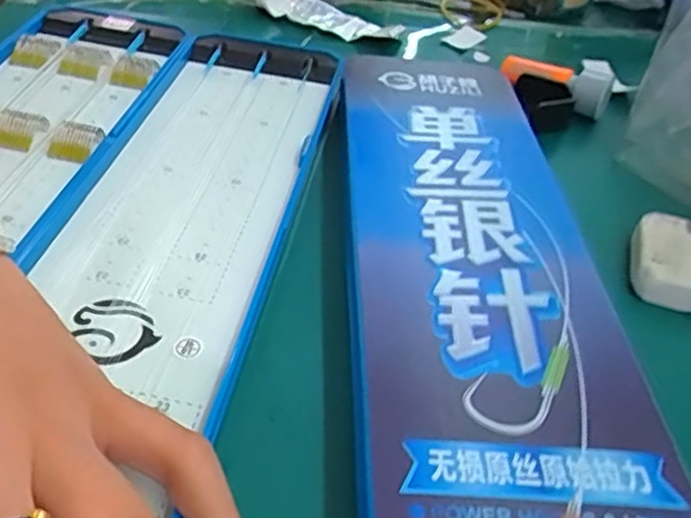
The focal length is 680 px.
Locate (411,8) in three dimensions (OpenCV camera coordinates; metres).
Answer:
(0.047, -0.181, 0.493)

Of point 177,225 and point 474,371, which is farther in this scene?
point 177,225

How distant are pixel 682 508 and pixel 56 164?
10.27 inches

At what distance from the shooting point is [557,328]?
0.224 m

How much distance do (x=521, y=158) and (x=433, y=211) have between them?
0.066 meters

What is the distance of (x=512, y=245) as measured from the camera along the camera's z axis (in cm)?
25.7

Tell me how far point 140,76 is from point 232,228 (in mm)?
135

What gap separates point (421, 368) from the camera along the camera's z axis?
204 millimetres

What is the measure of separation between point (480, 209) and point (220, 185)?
0.110 meters

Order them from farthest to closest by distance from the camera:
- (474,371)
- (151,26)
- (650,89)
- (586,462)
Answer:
(151,26) → (650,89) → (474,371) → (586,462)

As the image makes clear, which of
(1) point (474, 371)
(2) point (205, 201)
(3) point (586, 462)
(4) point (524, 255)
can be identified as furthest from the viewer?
(2) point (205, 201)

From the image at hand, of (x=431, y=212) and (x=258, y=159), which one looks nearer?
(x=431, y=212)

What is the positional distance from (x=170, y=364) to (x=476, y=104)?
20.6cm

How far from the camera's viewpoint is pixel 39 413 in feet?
0.528

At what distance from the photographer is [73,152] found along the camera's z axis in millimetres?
293

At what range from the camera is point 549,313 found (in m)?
0.229

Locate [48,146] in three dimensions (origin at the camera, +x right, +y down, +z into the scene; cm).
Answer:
(-13.3, -5.0, 29.6)

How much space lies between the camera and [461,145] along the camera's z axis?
1.007 feet

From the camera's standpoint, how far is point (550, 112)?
0.372 m

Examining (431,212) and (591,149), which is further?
(591,149)

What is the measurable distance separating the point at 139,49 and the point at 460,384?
0.279 metres

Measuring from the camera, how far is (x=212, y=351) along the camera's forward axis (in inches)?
8.79

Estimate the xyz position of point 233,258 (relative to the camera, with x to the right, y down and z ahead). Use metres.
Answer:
(-0.043, 0.000, 0.258)
